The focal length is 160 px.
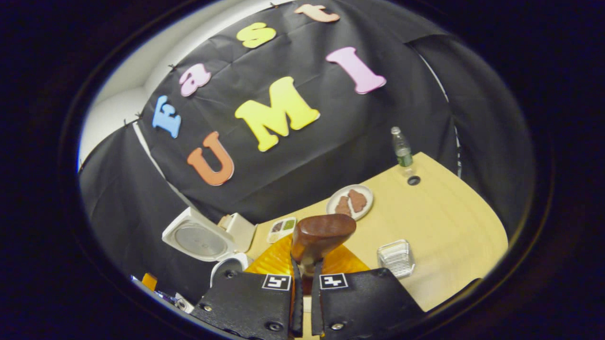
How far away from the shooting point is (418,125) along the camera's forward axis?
600 millimetres

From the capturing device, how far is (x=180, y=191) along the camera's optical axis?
0.829m

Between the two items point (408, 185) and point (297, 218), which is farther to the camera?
point (297, 218)

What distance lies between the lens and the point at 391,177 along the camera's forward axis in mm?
577

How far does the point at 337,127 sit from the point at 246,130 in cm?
45.6

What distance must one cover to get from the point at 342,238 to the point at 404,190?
0.545 metres

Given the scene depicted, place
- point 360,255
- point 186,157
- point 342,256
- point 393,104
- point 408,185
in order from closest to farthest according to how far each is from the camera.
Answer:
point 342,256 < point 360,255 < point 408,185 < point 393,104 < point 186,157

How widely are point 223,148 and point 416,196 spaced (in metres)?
0.936

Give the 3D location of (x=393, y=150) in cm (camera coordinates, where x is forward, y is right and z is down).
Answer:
(68.3, 46.9, -11.5)

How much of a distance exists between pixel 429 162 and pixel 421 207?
0.875ft

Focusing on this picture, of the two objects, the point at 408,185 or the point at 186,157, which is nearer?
the point at 408,185

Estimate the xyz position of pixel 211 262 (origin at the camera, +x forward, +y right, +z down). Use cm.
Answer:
(74.3, -65.6, 74.2)

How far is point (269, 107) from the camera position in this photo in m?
0.684

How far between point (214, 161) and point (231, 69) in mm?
613

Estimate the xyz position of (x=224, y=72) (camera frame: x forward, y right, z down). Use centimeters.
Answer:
(58.3, -42.9, -61.1)

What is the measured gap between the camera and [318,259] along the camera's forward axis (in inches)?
3.43

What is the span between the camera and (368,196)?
0.556 m

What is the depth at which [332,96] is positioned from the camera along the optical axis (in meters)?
0.626

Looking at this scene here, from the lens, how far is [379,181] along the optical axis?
2.002ft

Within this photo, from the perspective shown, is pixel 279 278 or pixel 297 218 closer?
pixel 279 278

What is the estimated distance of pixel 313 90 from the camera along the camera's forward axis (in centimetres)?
62.8

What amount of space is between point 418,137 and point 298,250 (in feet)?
2.849

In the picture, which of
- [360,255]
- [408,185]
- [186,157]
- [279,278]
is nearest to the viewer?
[279,278]
